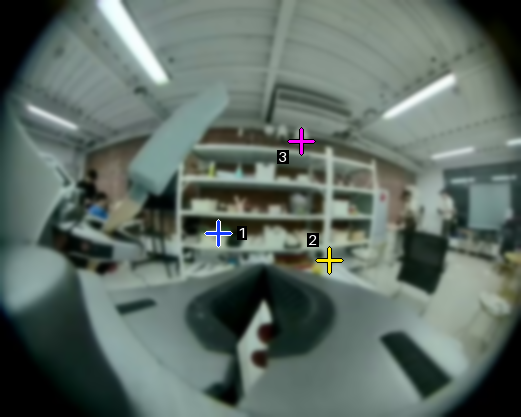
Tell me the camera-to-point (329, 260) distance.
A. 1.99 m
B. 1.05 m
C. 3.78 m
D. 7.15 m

A

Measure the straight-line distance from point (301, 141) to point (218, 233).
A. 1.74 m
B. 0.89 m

A

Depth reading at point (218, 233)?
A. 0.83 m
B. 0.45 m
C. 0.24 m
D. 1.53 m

D

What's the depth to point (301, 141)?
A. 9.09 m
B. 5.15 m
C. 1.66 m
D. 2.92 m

C

